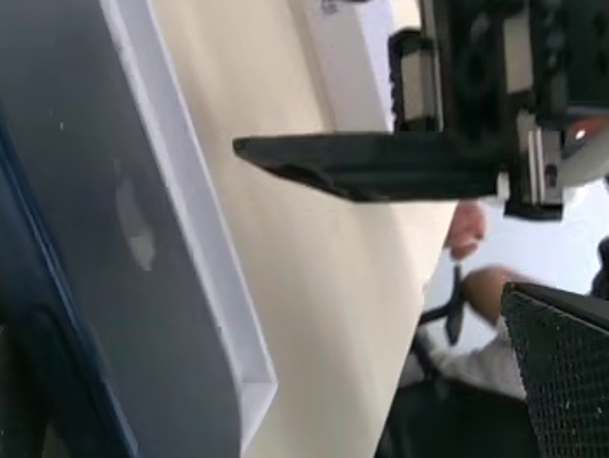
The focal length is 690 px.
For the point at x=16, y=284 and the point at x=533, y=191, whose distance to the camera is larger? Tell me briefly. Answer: The point at x=533, y=191, it's more distant.
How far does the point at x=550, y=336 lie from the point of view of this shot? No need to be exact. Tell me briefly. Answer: Close to 9 cm.
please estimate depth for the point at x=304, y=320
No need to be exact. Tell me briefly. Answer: It's roughly 29 cm from the lens.
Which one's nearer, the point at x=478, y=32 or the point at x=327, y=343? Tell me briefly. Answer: The point at x=478, y=32 is nearer the lens.
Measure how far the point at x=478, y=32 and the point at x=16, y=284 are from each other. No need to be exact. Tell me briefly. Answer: Best guess: 16 cm.
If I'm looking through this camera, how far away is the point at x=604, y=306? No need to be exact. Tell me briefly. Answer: I'd estimate 9 cm.
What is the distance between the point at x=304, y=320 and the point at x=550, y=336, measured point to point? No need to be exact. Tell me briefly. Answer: Straight line: 20 cm.
